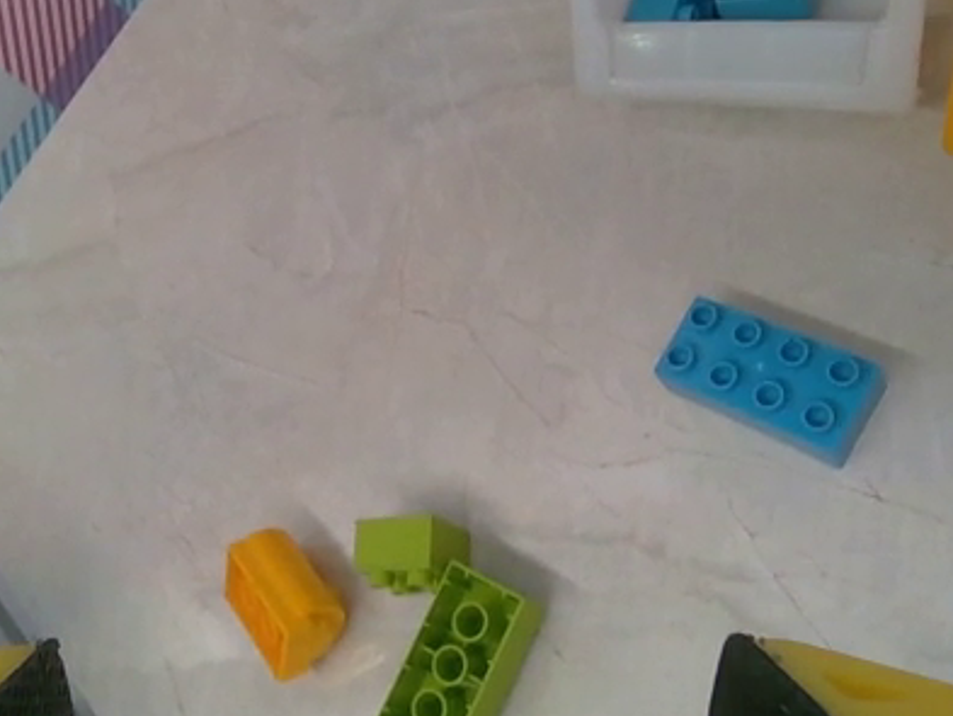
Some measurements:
- Would the gripper, opening to 1 centimetre, be too small for the small green brick at (411,547)? Return a boolean.
- true
- which direction does the flat blue eight-stud brick at (769,377) have to move sideways to be centered in the pic?
- left
- Compared with the orange brick at (284,603), is the long green brick at (459,666) on the right or the left in the picture?
- right
